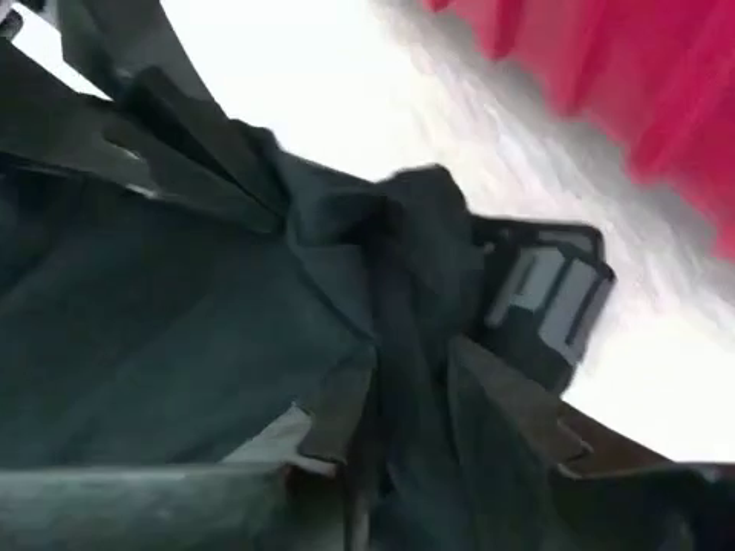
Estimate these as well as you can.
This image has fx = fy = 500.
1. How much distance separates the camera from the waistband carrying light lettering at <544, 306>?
125 mm
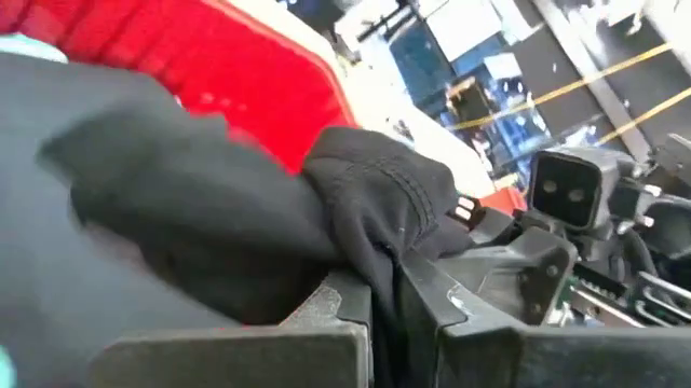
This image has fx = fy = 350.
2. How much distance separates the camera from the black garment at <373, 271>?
83 mm
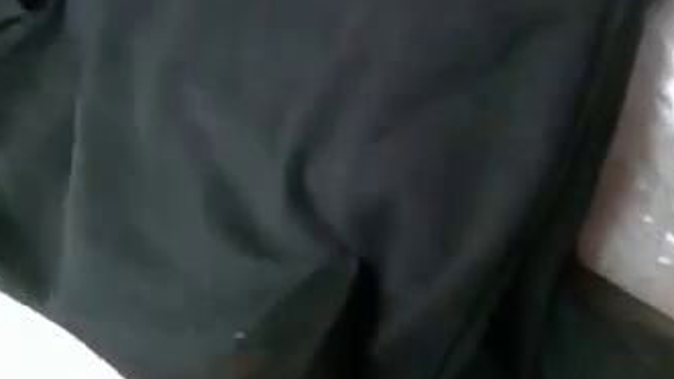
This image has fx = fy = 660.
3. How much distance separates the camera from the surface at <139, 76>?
128 mm
